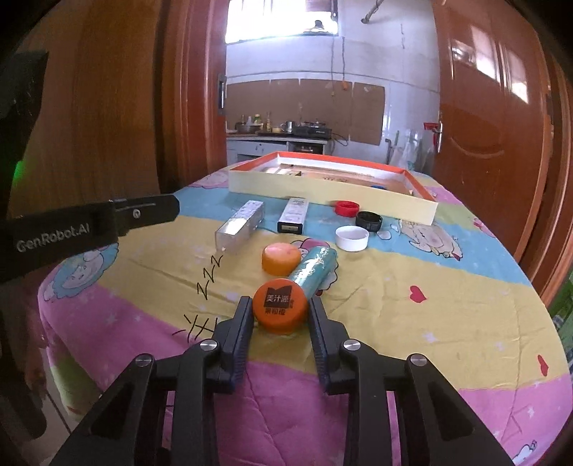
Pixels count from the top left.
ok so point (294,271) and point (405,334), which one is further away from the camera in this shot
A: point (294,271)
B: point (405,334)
A
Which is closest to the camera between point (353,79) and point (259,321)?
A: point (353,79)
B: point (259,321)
B
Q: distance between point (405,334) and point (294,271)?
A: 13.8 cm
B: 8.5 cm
B
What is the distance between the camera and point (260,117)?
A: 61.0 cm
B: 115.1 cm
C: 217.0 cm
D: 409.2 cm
C
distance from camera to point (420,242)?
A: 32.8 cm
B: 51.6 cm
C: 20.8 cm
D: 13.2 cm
C
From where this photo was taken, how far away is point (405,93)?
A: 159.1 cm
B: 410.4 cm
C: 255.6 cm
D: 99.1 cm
A
